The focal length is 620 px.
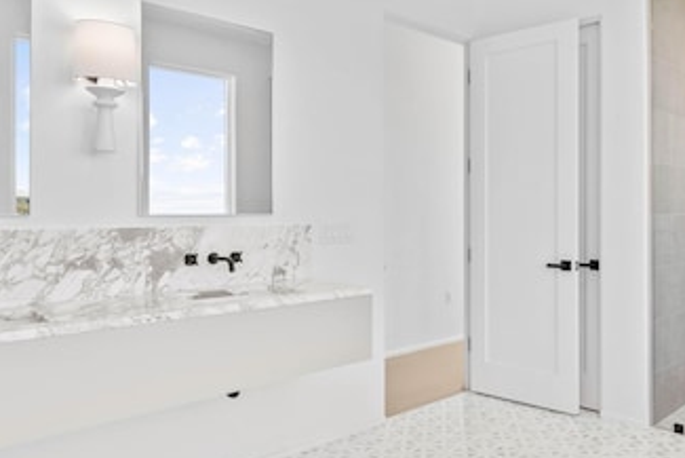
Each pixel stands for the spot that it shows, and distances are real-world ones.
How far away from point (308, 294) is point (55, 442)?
3.35 feet

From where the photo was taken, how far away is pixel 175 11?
285 cm

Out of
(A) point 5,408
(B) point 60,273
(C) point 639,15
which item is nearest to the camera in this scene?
(A) point 5,408

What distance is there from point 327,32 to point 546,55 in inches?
50.2

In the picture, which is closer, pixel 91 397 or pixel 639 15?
pixel 91 397

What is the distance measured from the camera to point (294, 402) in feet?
10.3

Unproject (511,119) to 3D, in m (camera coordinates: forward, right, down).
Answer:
(3.65, 1.04, -0.68)

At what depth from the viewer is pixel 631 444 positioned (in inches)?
114

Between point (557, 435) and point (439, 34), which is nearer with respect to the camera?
point (557, 435)

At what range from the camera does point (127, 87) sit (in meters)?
2.70

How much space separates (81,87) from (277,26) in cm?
94

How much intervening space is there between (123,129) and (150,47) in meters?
0.39

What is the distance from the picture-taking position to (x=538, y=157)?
11.5 feet

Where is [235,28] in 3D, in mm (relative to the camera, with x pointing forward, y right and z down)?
(3009, -472, -937)

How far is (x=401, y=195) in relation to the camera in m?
5.02

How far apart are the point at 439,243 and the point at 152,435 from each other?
10.0 ft

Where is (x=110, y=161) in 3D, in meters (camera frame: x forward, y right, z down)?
(2.68, -0.88, -0.27)

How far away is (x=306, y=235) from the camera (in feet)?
10.4

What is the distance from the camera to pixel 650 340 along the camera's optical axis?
10.1 feet

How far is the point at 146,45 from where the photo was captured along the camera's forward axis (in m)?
2.80

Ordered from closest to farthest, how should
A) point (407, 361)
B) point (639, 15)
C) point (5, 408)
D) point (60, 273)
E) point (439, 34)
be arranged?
point (5, 408)
point (60, 273)
point (639, 15)
point (439, 34)
point (407, 361)

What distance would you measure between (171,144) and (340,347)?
114 cm

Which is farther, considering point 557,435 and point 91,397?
point 557,435
